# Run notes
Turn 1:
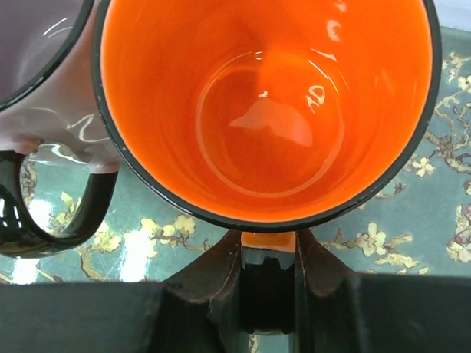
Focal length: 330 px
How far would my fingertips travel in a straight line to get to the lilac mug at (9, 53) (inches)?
About 5.5 inches straight-line.
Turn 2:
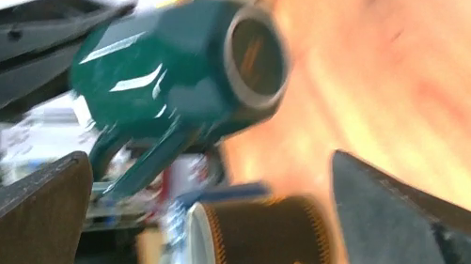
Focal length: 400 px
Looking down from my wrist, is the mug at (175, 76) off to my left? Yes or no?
yes
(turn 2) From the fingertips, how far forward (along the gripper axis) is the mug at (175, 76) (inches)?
About 2.0 inches.
